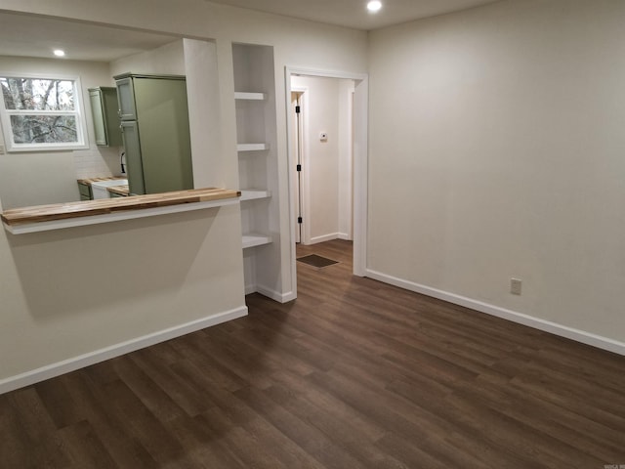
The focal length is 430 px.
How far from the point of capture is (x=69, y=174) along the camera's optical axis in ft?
20.2

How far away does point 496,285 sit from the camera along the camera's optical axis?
3672mm

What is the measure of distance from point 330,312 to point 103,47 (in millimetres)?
4046

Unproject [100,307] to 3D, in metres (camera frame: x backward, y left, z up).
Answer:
(-3.00, 1.47, -0.50)

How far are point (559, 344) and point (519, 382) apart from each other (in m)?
0.71

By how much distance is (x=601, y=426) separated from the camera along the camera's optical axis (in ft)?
7.56

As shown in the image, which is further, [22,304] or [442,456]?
[22,304]

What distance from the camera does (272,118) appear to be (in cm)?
370

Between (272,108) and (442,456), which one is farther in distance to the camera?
(272,108)

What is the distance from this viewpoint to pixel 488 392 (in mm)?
2631

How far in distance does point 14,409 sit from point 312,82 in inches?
185

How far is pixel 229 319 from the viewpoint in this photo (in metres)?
3.70

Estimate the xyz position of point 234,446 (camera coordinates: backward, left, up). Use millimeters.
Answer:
(-2205, 394, -1073)

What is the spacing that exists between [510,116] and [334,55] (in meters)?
1.65

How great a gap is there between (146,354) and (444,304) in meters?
2.57

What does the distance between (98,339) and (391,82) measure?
3.33 m

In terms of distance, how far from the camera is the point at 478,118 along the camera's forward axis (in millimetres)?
3564

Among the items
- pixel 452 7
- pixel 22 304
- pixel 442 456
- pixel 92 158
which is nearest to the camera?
pixel 442 456

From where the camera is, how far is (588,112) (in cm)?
296

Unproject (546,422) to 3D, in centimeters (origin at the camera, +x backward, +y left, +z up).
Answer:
(-235, -126, -102)

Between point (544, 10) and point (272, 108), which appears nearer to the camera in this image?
point (544, 10)

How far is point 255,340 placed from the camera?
3.34 metres

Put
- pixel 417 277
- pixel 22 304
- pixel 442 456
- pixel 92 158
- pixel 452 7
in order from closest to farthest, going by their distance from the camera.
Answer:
pixel 442 456 < pixel 22 304 < pixel 452 7 < pixel 417 277 < pixel 92 158
